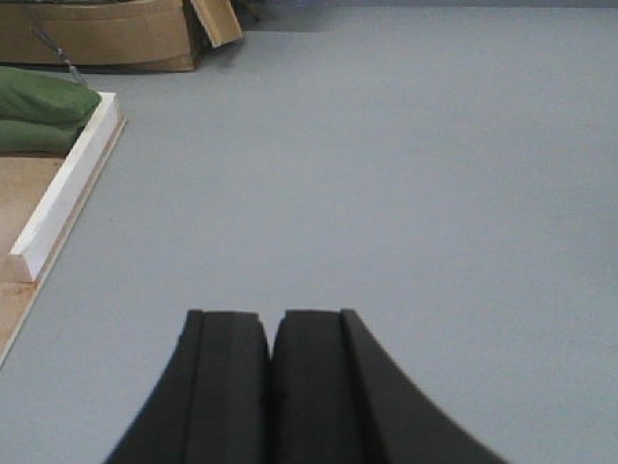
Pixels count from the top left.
Question: distance from camera to the grey floor at pixel <406, 150> (centimetres)?
Answer: 178 cm

Question: Tell me if the point at <297, 66> is beyond 300 cm from the camera.
Answer: No

Question: Depth reading at the point at <91, 128> (centimetres)?
Answer: 167 cm

Question: the depth at the point at <539, 170> (centimetres)?
Answer: 171 cm

Question: What's the depth to the point at <460, 234> (centimetres)?
Answer: 152 cm

Question: Camera distance of the point at <459, 170> (centimetres)?
Answer: 171 cm

